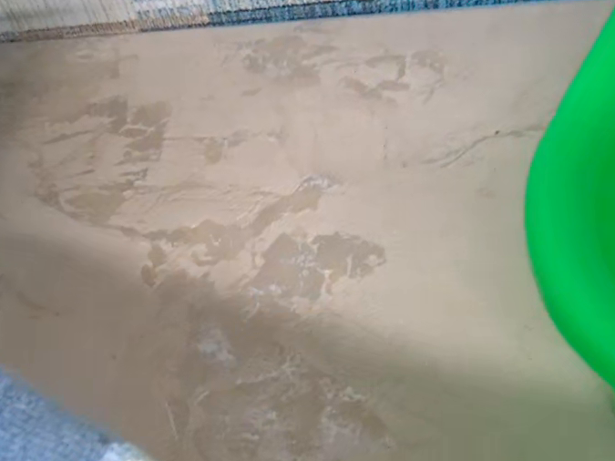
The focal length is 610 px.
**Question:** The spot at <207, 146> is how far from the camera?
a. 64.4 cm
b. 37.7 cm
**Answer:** b.

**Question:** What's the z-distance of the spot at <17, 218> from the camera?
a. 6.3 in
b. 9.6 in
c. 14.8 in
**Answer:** c.

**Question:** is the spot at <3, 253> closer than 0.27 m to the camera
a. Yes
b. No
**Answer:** b.

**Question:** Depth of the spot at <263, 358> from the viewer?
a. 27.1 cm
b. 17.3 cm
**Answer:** a.

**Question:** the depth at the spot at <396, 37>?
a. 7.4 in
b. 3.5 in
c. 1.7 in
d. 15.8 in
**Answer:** d.

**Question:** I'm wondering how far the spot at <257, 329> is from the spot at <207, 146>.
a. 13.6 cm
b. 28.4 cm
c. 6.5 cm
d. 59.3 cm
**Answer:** a.

